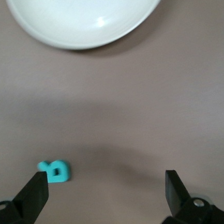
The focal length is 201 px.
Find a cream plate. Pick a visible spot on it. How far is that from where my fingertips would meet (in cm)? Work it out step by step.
Where the fingertips would meet: at (106, 173), depth ~ 16.4 cm
Cream plate: at (85, 6), depth ~ 25.0 cm
Ahead = object depth - fingertip depth = 25.0 - 16.4 = 8.6 cm
Right of the fingertips ~ -3.3 cm
Down from the fingertips ~ -17.8 cm
Straight-line distance = sqrt(ahead**2 + right**2 + down**2) = sqrt(8.6**2 + (-3.3)**2 + (-17.8)**2) = 20.0 cm
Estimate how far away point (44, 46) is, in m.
0.259
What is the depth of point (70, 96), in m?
0.251
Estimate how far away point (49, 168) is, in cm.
24.1
